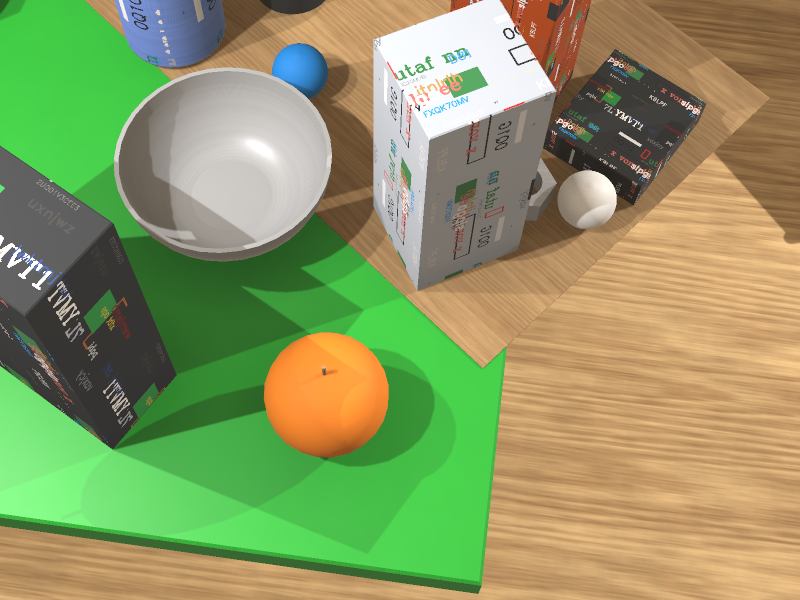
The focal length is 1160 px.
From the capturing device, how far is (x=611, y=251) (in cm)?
166.8

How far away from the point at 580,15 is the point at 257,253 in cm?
26.5

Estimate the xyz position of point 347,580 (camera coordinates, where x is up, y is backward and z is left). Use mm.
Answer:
(-352, -1462, 66)

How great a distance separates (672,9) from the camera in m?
1.85

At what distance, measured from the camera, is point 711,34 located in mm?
1835

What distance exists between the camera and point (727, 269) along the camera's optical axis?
1.66 m

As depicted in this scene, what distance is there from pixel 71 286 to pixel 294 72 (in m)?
0.30

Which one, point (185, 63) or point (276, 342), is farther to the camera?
point (185, 63)

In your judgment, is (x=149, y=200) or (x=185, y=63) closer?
(x=149, y=200)

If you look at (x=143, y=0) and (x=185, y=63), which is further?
(x=185, y=63)

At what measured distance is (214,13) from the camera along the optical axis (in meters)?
0.83

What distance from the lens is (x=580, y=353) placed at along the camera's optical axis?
1599 mm

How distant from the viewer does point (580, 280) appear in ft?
5.40

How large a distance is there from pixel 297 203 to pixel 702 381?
0.94 m

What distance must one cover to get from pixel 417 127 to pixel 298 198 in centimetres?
18.9

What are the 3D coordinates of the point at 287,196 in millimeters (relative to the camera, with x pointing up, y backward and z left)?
(71, -804, 78)

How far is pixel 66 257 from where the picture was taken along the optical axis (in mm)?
560
